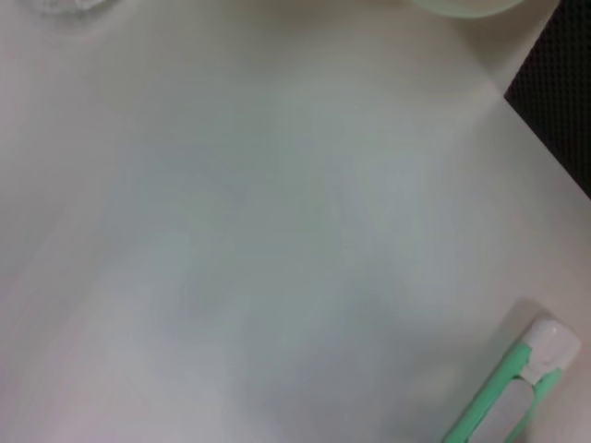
[request] Between the surface at (x=568, y=192) and the table at pixel (x=277, y=221), what's the distance? Answer in centimeters.
[reply] 10.4 centimetres
[request] What distance separates the surface at (x=517, y=166) from the surface at (x=211, y=288)? Answer in centimeters.
[reply] 12.0 centimetres
[request] The surface at (x=499, y=368) closer than 10 centimetres to the lens?
[reply] no
[request] Compute the depth of the table at pixel (x=277, y=221) in camera coordinates. Answer in centimeters.
[reply] 21.0 centimetres
[request] How far is it from the surface at (x=251, y=129) over to the surface at (x=258, y=333)? Answer in centimeters.
[reply] 7.8 centimetres
[request] Depth of the surface at (x=251, y=129) from the viewer? Answer in centimeters.
[reply] 21.6 centimetres
[request] Does the surface at (x=517, y=166) lie beyond 12 centimetres of the camera?
[reply] yes
